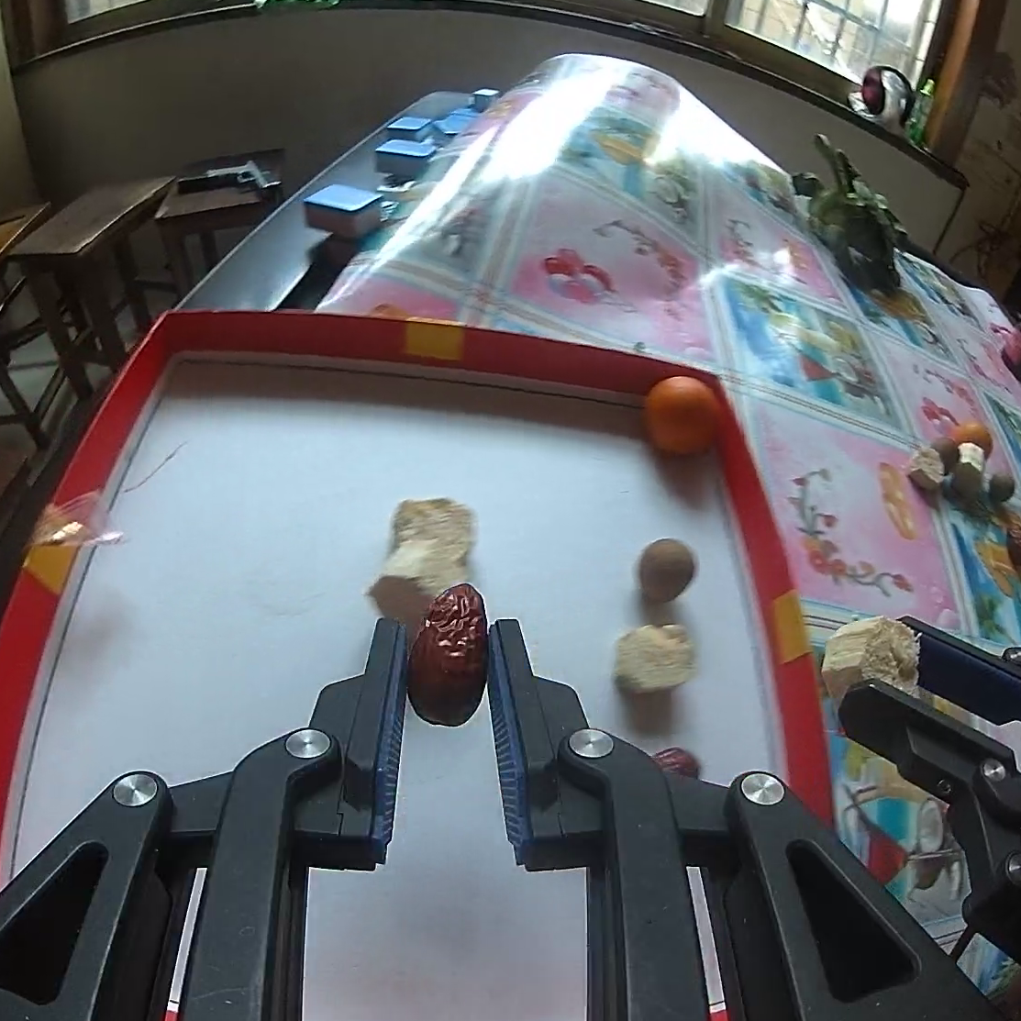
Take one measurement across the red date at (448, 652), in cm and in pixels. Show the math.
Physical span ~ 3.0 cm
Endpoints: (445, 725), (451, 588)
Span in the image = sqrt((451 - 445)**2 + (725 - 588)**2) = 137 px
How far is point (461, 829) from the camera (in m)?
0.145
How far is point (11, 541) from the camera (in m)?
0.186
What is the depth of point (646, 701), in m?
0.173
